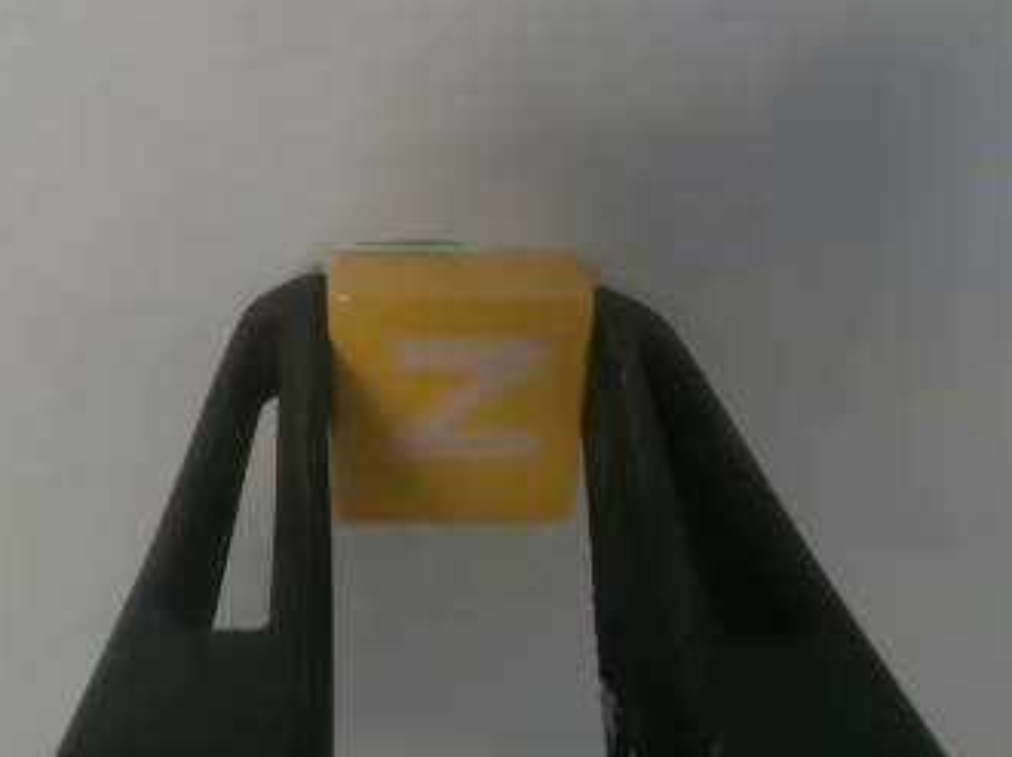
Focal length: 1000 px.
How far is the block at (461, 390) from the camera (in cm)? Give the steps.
Real size ≈ 3.2 cm
Endpoints: (461, 252), (461, 522)
Size in pixels = 522 − 252 = 270 px
Depth = focal length × real size / size in pixels = 1000 × 3.2 / 270 = 11.9 cm
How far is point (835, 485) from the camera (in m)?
0.14
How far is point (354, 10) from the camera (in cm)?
10.7
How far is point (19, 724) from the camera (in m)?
0.14
